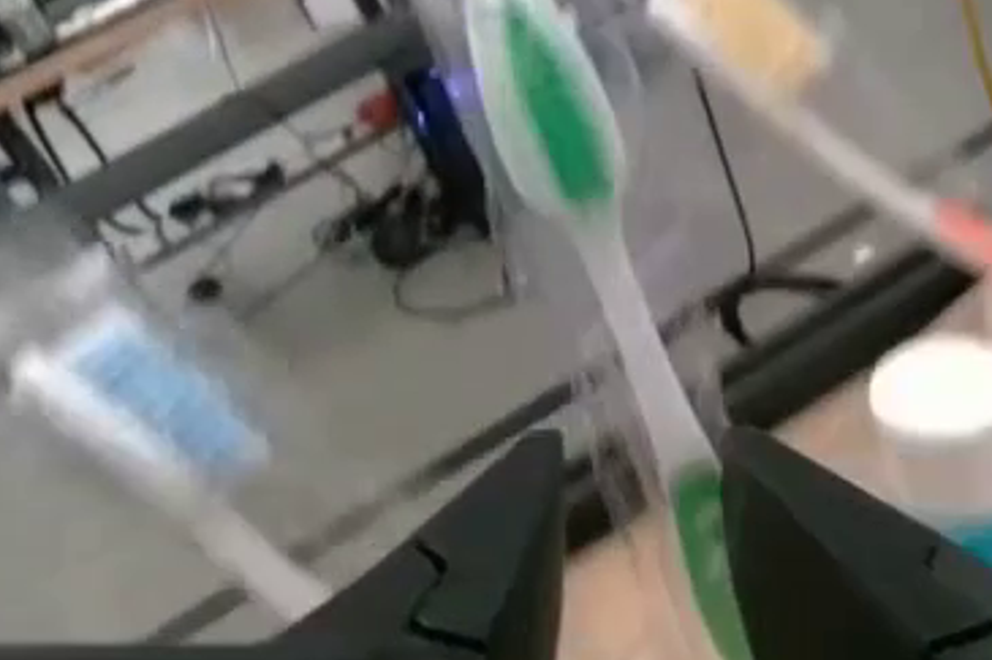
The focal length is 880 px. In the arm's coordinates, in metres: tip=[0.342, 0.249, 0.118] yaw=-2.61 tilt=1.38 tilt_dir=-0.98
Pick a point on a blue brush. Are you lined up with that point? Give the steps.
Blue brush: pixel (145, 389)
Spot straight below the gripper: below the picture
Offset right in the picture ≈ -0.058 m
Offset up in the picture ≈ 0.008 m
Picture right, in the arm's axes = (cos(yaw), sin(yaw)) = (cos(-2.61), sin(-2.61)) = (-0.862, -0.507)
Picture up, in the arm's axes = (-sin(yaw), cos(yaw)) = (0.507, -0.862)
Move = offset right * picture right + offset up * picture up = -0.058 * (-0.862, -0.507) + 0.008 * (0.507, -0.862) = (0.054, 0.023) m
Target = tip + move = (0.342, 0.249) + (0.054, 0.023) = (0.396, 0.272) m
Length of the move = sqrt(0.054^2 + 0.023^2) = 0.059 m
Lined up (within 0.02 m)? 0.059 >= 0.02, so no
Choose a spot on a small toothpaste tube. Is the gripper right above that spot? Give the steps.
Small toothpaste tube: pixel (955, 419)
Spot straight below the gripper: below the picture
Offset right in the picture ≈ 0.044 m
Offset up in the picture ≈ 0.022 m
Picture right, in the arm's axes = (cos(yaw), sin(yaw)) = (cos(-2.61), sin(-2.61)) = (-0.862, -0.507)
Picture up, in the arm's axes = (-sin(yaw), cos(yaw)) = (0.507, -0.862)
Move = offset right * picture right + offset up * picture up = 0.044 * (-0.862, -0.507) + 0.022 * (0.507, -0.862) = (-0.027, -0.041) m
Target = tip + move = (0.342, 0.249) + (-0.027, -0.041) = (0.315, 0.208) m
Length of the move = sqrt((-0.027)^2 + (-0.041)^2) = 0.049 m
Lined up (within 0.02 m)? 0.049 >= 0.02, so no
